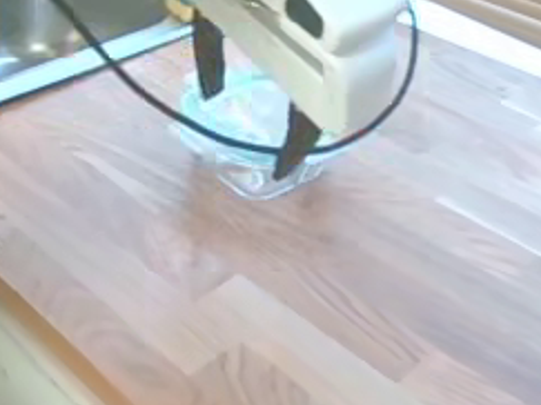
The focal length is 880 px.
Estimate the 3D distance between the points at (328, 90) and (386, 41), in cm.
4.6
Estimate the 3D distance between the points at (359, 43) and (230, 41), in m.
0.162
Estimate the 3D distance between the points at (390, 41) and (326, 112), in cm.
6.1
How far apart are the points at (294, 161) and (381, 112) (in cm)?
10.9
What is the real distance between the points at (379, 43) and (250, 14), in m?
0.096
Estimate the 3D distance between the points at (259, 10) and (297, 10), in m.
0.067
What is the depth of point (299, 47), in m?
0.551
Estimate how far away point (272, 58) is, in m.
0.577
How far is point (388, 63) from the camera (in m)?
0.522
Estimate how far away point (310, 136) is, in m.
0.618
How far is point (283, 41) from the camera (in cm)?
55.9
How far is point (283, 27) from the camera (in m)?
0.557
